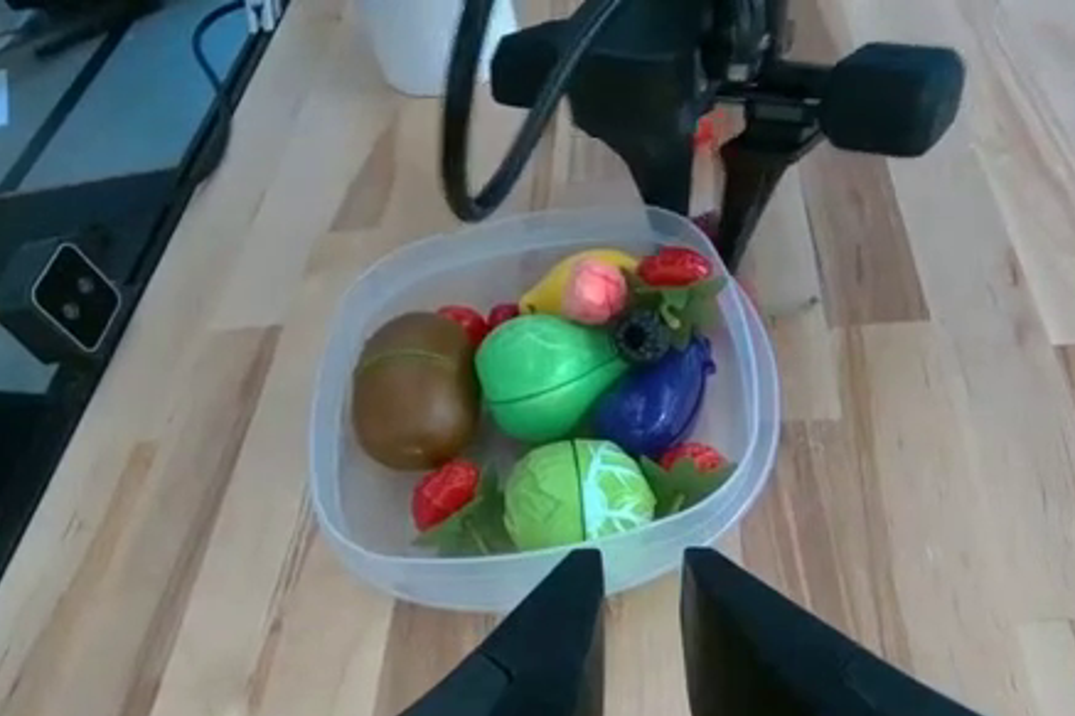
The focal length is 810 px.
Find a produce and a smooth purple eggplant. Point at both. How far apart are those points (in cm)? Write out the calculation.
Produce: at (416, 382), depth ≈ 30.3 cm
Smooth purple eggplant: at (645, 409), depth ≈ 28.0 cm
Offset across the image ≈ 8.5 cm
Depth offset = 30.3 − 28.0 = 2.3 cm
Total distance = √(offset across the image² + depth offset²) = √(8.5² + 2.3²) = 8.8 cm
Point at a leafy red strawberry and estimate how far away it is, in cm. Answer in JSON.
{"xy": [672, 269], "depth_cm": 29.3}
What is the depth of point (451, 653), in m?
0.291
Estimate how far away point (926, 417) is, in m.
0.316
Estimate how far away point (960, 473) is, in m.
0.300
